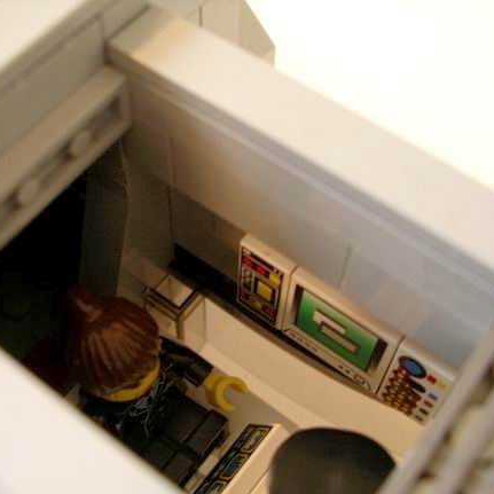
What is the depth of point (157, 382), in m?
0.102
